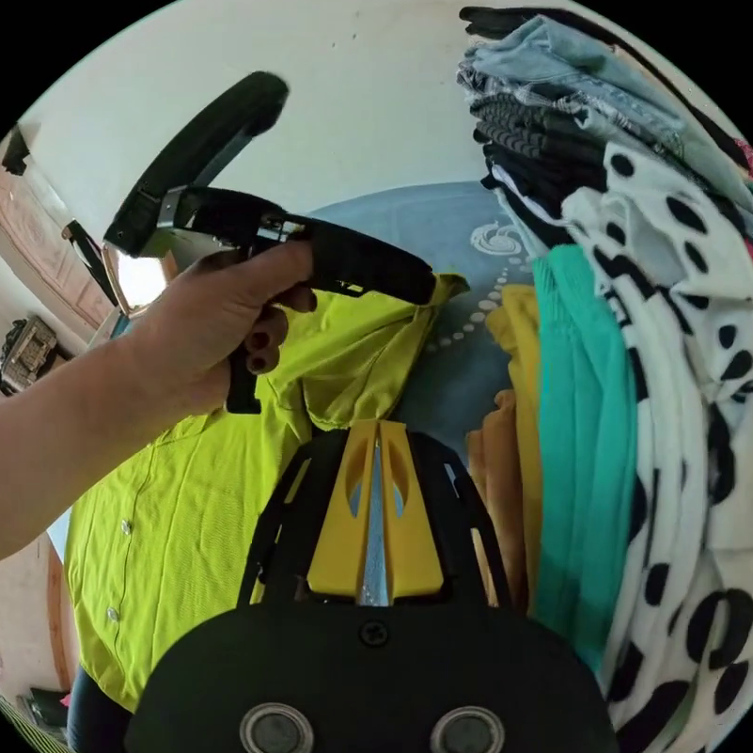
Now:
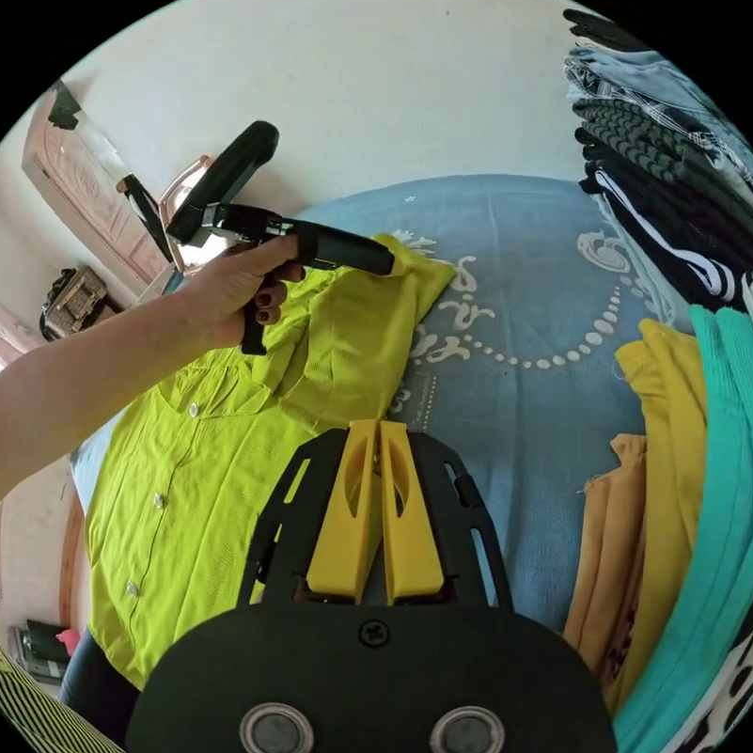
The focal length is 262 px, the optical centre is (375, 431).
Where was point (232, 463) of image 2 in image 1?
[184, 478]
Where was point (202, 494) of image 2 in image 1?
[162, 511]
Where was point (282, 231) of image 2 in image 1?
moved
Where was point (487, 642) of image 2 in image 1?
on the gripper
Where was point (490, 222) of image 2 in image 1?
[392, 234]
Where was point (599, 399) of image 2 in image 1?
[483, 366]
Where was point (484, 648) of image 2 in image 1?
on the gripper
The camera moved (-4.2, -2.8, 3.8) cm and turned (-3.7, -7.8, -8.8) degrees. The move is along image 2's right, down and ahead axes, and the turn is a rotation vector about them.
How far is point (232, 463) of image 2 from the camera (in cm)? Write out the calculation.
In image 1: (184, 478)
Lens distortion: too large to triangulate
Depth ~ 25.7 cm
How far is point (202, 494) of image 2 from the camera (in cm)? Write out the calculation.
In image 1: (162, 511)
Lens distortion: too large to triangulate
Depth ~ 25.7 cm
